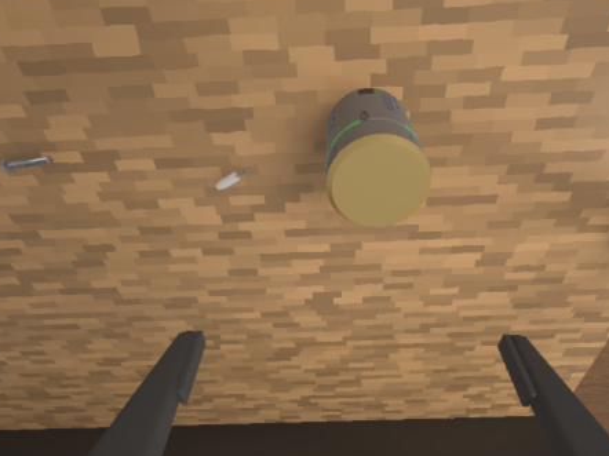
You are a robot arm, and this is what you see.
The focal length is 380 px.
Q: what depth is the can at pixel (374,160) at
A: about 250 mm
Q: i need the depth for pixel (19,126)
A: about 372 mm
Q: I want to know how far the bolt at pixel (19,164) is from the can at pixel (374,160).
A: about 344 mm
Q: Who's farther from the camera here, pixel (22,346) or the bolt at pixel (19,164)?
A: pixel (22,346)
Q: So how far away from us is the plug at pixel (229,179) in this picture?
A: about 381 mm
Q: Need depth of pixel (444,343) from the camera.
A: about 527 mm
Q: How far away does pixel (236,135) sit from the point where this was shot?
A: about 364 mm
